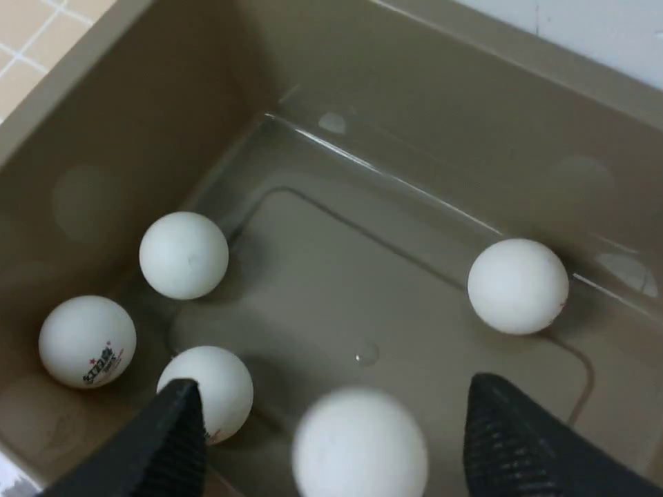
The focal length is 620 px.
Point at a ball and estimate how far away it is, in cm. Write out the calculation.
Pixel: (516, 281)
Opposite edges: (478, 256), (557, 315)
Apparent size = √((557 - 478)² + (315 - 256)²) = 99 px
Real size ≈ 3.9 cm
Depth = focal length · real size / apparent size = 620 · 3.9 / 99 = 24.4 cm
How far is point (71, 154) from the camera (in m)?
0.254
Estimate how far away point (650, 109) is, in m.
0.212
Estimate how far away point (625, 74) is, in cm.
21.6
